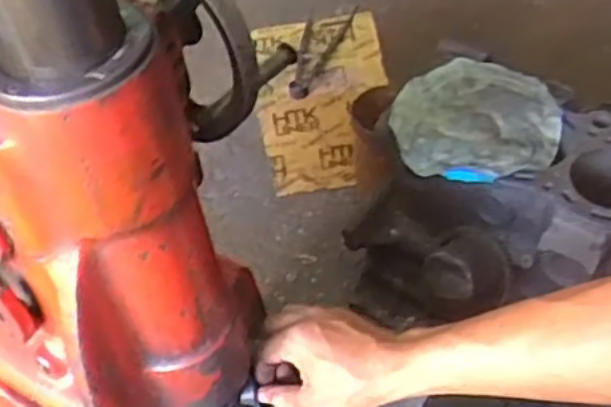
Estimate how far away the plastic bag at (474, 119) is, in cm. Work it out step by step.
Edges: (387, 120), (563, 120)
Physical span ~ 19.1 cm
Span in pixels = 563 - 387 = 176 px
Focal length ~ 790 px
Distance = focal length * physical span / span in pixels = 790 * 19.1 / 176 = 85.7 cm
